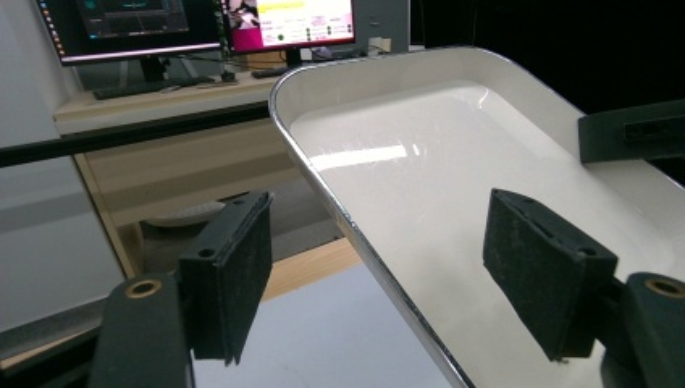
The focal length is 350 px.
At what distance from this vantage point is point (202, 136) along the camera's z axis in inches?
49.46

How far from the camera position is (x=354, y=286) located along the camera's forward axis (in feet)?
1.330

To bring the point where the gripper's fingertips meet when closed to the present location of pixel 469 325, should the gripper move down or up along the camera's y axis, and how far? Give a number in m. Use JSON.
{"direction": "down", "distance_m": 0.042}

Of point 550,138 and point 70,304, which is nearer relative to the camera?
point 550,138

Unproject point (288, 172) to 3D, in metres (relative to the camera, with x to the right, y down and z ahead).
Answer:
(-0.223, -0.086, 1.463)

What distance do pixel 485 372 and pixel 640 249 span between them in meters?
0.108

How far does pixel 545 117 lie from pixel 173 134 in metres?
0.937

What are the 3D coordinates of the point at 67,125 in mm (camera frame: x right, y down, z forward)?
(-813, -200, 1025)

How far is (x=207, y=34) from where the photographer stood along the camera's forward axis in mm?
1458

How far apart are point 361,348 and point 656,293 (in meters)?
0.298

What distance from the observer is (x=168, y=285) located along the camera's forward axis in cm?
6.4

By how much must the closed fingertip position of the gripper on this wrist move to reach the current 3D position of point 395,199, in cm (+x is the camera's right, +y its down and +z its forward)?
(1.4, -0.4, 5.0)

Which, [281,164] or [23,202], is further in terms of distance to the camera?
[281,164]

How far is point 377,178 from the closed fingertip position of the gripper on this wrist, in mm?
57

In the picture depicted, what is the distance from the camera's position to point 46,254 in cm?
112.7

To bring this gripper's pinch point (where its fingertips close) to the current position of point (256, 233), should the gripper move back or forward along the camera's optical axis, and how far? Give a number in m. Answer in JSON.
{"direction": "back", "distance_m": 0.027}

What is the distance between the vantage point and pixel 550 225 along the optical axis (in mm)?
78

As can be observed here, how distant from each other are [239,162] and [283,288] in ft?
3.264

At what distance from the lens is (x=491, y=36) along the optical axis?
1.175 meters

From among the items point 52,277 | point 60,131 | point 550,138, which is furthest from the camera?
point 52,277

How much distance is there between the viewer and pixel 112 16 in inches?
51.38

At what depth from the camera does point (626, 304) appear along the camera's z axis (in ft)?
0.199

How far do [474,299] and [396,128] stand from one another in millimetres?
98

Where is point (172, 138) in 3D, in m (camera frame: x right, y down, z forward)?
(-0.590, -0.190, 1.210)

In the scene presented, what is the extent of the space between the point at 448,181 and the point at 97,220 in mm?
1327

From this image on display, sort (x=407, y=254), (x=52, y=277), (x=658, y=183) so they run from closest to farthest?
1. (x=407, y=254)
2. (x=658, y=183)
3. (x=52, y=277)

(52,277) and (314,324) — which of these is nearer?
(314,324)
